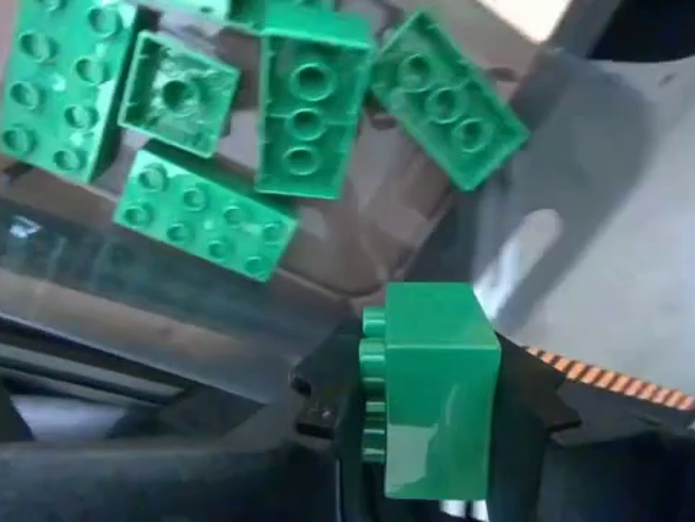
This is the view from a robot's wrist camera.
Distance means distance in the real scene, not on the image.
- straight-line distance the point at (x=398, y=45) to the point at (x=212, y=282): 12.5 centimetres.
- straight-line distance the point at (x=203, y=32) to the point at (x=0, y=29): 7.2 centimetres.
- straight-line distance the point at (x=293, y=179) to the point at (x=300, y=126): 2.0 centimetres.
